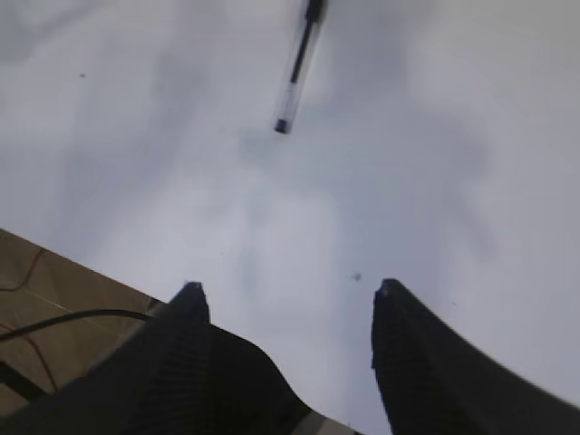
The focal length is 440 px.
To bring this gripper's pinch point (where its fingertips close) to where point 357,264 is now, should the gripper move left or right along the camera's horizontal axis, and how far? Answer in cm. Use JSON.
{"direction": "right", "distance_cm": 4.7}

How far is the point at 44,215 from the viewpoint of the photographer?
0.38m

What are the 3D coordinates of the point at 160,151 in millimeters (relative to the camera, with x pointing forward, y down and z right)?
(354, -38, -104)

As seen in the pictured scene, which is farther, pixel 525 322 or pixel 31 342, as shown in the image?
pixel 31 342

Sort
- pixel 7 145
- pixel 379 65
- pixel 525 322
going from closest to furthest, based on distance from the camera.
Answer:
pixel 525 322 < pixel 379 65 < pixel 7 145

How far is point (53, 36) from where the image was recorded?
38.2 centimetres

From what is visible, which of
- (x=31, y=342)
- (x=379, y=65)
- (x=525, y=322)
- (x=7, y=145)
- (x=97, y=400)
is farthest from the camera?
(x=31, y=342)

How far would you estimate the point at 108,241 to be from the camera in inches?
14.25

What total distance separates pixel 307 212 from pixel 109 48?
0.21 m

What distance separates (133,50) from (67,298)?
1.25 m

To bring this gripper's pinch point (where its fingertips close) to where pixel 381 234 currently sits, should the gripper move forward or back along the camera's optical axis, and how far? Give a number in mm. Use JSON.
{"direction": "forward", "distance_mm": 186}

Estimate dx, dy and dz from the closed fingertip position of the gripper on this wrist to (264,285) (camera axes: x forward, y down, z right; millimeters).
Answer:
(206, 38, -19)

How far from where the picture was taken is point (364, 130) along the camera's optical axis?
31.5 cm

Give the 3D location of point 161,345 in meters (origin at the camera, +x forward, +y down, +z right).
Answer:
(0.085, 0.028, -0.025)

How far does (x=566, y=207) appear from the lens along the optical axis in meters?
0.28

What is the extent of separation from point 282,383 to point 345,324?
0.07m

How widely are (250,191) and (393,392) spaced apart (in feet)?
0.80

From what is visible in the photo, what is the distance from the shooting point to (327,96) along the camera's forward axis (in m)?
0.32

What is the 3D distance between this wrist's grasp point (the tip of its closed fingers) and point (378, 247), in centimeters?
19.6

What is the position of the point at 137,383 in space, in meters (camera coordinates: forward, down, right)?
(0.073, 0.030, -0.025)

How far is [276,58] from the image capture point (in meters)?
0.33

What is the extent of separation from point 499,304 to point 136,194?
10.89 inches

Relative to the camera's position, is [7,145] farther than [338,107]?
Yes

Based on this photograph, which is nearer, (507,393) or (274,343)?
(507,393)

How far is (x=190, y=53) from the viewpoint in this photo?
351 mm

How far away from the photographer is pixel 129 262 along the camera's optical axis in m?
0.36

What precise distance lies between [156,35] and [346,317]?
0.26m
